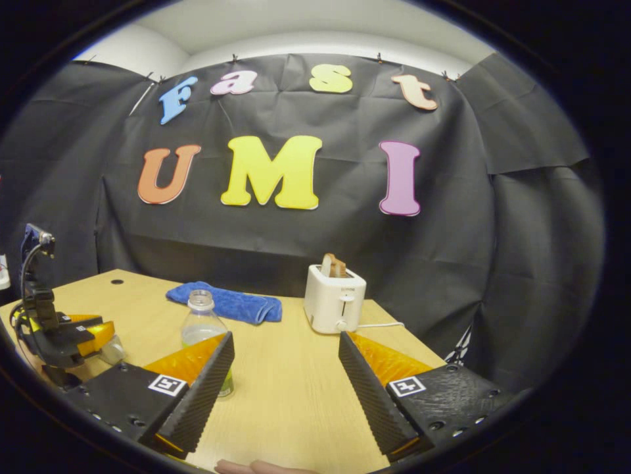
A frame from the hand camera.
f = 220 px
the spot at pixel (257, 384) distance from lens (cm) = 26.0
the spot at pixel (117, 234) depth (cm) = 71.5
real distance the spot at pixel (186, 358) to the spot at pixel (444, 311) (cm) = 83.3
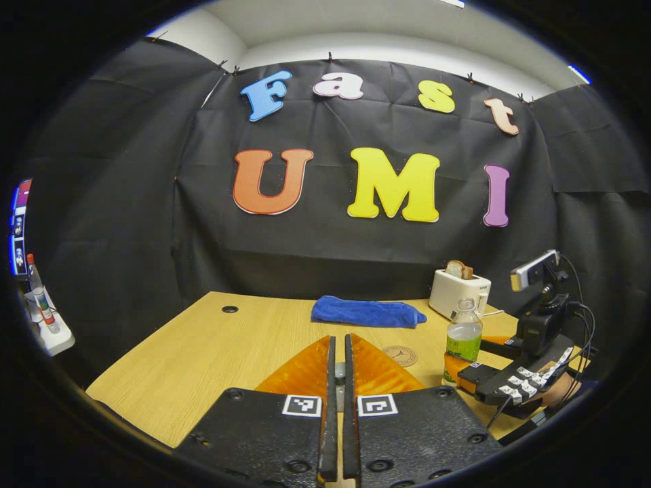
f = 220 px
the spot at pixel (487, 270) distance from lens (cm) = 69.1
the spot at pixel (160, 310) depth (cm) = 63.7
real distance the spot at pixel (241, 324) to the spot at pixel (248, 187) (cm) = 54.2
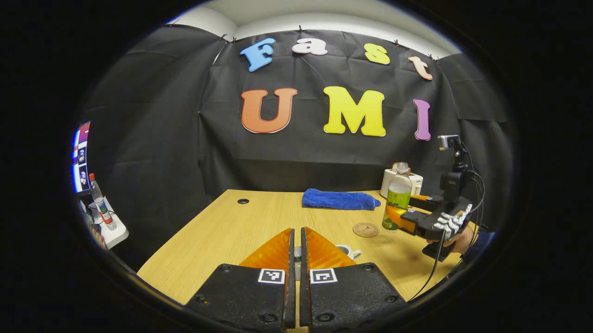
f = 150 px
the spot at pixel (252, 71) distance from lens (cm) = 69.4
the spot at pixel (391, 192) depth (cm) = 26.0
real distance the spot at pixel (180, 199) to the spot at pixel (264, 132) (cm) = 60.8
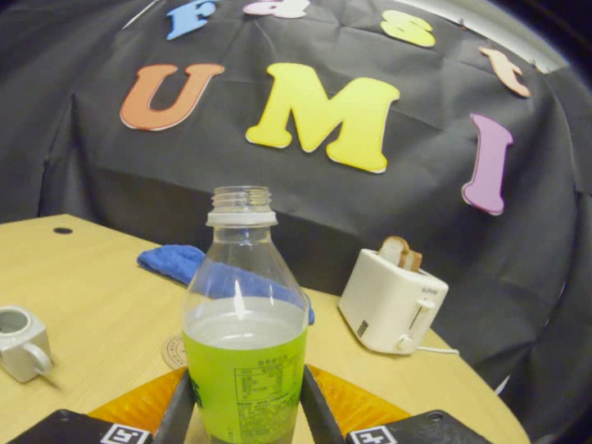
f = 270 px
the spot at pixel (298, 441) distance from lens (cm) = 14.3
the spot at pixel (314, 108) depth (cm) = 63.5
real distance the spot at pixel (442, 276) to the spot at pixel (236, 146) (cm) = 66.3
